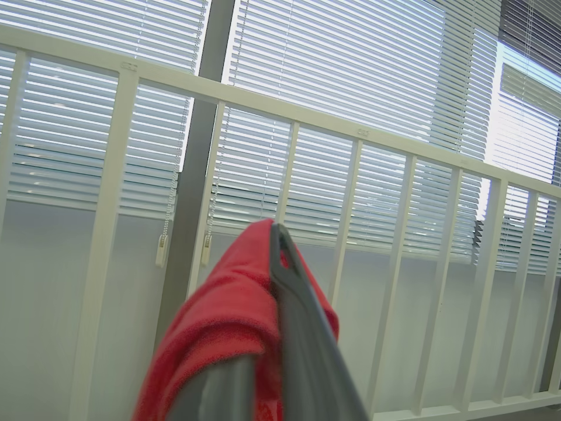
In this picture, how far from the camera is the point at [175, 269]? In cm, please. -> Around 66.6 centimeters.
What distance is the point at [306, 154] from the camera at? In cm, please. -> Around 78.4 centimeters.
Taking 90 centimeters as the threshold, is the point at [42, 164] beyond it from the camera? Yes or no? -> No.
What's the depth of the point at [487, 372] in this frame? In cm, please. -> Around 103.9 centimeters.
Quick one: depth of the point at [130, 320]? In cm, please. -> Around 66.5 centimeters.
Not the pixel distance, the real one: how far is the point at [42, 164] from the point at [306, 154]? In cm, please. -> Around 62.7 centimeters.
